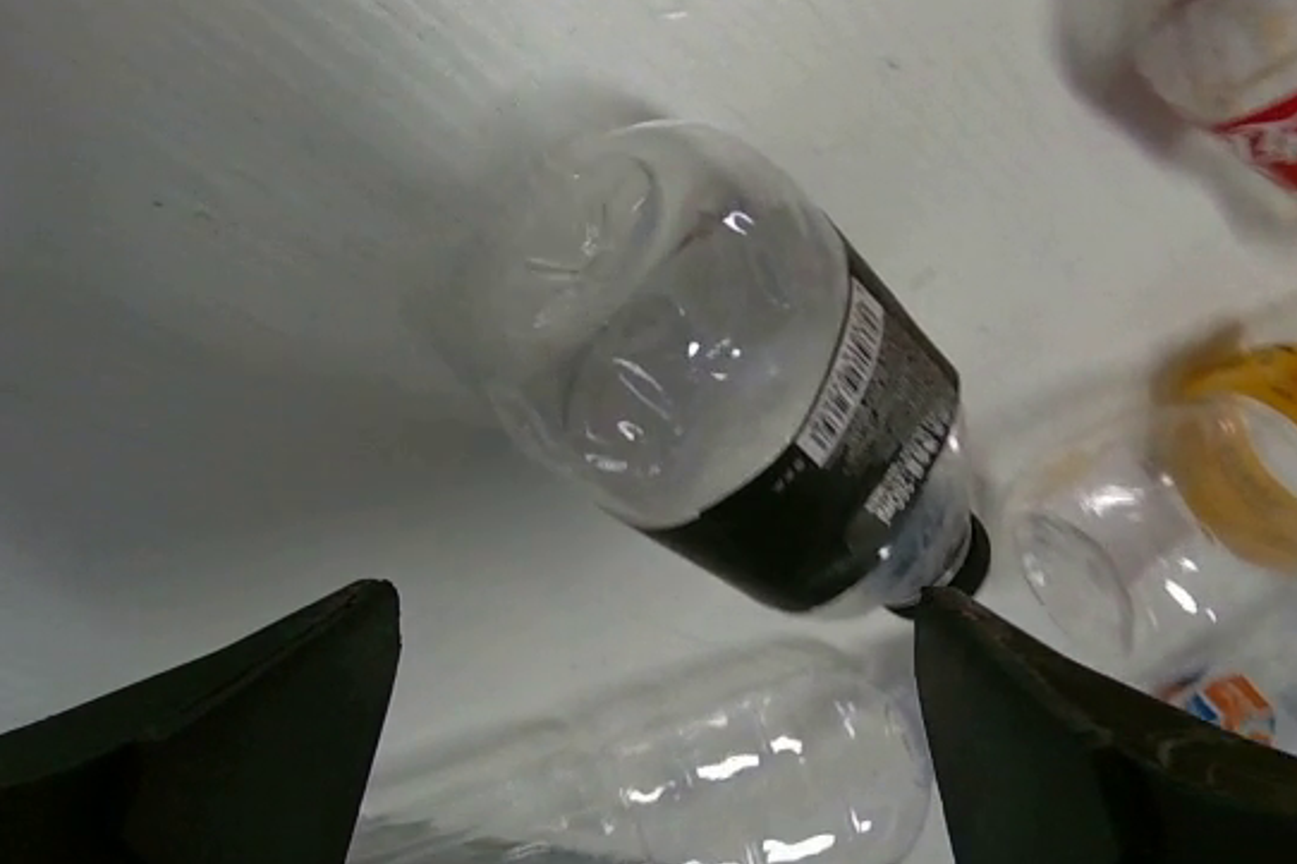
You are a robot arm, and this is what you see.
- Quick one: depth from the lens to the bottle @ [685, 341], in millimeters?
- About 143 mm
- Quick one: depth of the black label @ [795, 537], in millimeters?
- About 158 mm
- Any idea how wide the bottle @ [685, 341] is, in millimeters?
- About 57 mm
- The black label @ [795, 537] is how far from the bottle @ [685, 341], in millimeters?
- About 39 mm
